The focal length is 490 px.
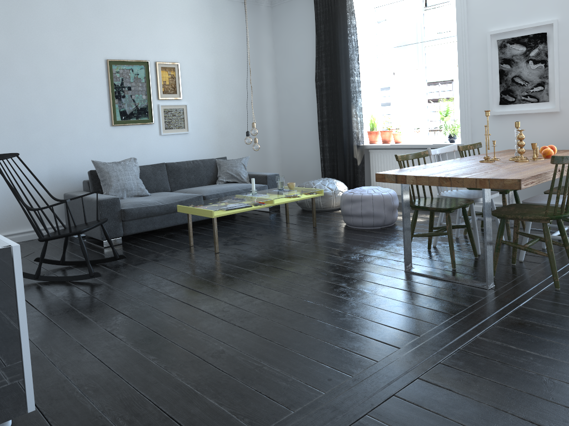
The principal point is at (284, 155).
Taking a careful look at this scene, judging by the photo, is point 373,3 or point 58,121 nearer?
point 58,121

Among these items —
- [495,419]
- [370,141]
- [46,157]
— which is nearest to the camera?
[495,419]

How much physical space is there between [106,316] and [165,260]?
3.95 ft

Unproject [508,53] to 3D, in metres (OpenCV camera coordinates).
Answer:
(2.33, -1.06, 5.11)

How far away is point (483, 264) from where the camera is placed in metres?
3.57

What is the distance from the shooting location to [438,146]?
5.76 metres

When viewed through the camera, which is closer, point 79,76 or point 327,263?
point 327,263

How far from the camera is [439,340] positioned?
2384 mm

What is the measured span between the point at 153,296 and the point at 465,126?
3870 millimetres

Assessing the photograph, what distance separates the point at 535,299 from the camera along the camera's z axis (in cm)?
285

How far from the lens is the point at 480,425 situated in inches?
68.1

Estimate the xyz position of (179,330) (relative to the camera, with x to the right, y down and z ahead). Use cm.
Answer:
(-58, 97, 270)

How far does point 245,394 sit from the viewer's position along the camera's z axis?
2.02 meters

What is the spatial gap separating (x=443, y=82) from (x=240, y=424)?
5.26 metres

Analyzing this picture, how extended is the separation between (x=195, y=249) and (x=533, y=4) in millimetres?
4092

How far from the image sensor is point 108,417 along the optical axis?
6.28ft

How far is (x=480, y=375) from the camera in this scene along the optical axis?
206 cm

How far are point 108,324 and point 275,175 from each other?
143 inches

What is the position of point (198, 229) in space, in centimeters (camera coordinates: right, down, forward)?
(-96, 83, 544)

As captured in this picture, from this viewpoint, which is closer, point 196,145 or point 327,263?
point 327,263

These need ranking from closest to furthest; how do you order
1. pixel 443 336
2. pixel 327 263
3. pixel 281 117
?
pixel 443 336, pixel 327 263, pixel 281 117

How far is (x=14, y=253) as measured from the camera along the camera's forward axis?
1.73 metres

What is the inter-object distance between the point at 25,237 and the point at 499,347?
4.91m
